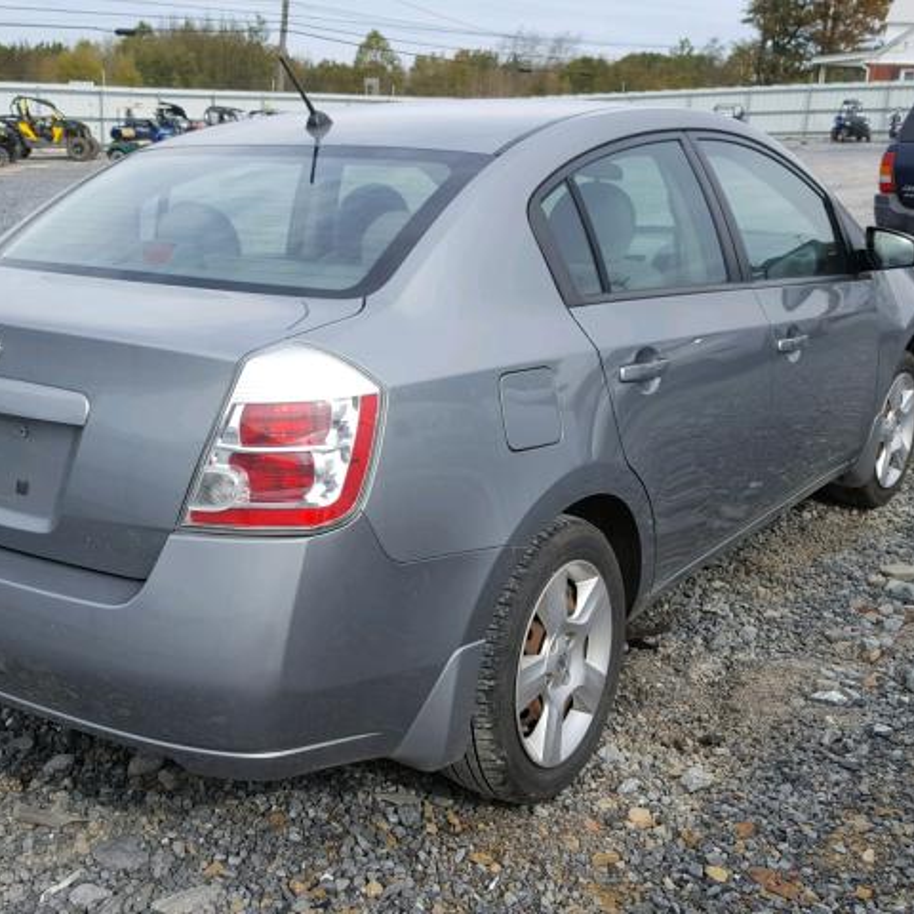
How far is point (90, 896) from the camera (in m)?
2.551
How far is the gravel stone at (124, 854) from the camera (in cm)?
268.8
